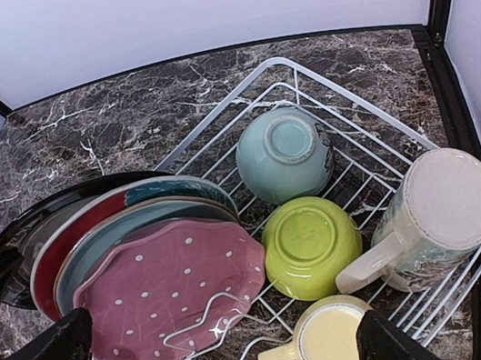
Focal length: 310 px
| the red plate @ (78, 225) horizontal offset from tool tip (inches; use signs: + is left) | 4 |
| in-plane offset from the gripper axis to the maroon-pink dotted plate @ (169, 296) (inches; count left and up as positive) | [2, -5] |
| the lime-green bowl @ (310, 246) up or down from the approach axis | down |
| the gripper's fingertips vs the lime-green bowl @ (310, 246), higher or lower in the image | lower |
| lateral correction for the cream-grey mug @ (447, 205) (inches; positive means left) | -6 |
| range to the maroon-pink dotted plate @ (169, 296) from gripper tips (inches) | 7 |
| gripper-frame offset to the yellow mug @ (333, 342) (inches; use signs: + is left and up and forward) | [-3, -4, 2] |
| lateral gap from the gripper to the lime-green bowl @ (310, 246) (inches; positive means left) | -3 |
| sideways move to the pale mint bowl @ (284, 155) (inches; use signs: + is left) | -2 |
